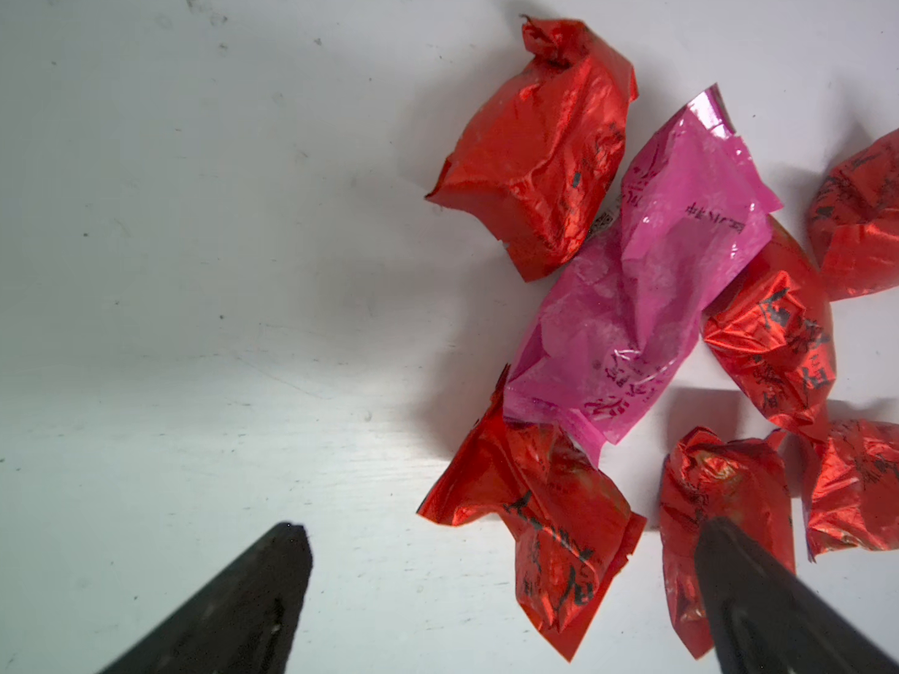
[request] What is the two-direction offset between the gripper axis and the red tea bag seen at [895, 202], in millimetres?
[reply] 163 mm right / 47 mm up
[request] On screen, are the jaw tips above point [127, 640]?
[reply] yes
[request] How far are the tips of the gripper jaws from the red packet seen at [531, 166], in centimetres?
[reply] 9.7 cm
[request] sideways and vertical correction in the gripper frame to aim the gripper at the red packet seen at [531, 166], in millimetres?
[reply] 7 mm right / 67 mm up
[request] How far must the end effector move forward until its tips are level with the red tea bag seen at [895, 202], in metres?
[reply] 0.111 m
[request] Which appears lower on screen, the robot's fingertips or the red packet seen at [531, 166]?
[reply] the robot's fingertips
